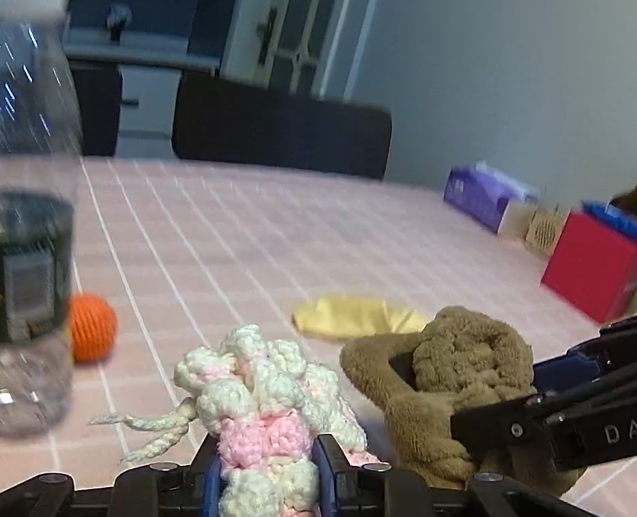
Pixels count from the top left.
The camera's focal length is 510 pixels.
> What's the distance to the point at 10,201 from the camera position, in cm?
In camera coordinates, the point at 10,201 has a depth of 16.4 cm.
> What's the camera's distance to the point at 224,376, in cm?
The point at 224,376 has a depth from the camera of 14.3 cm.
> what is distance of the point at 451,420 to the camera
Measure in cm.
The z-distance from the camera to the point at 451,420 is 21.3 cm.
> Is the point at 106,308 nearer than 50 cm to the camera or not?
yes
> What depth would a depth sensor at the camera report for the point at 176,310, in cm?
The z-distance from the camera to the point at 176,310 is 37.3 cm.
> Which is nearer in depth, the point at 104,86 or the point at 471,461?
When the point at 104,86 and the point at 471,461 are compared by distance to the camera, the closer is the point at 471,461.
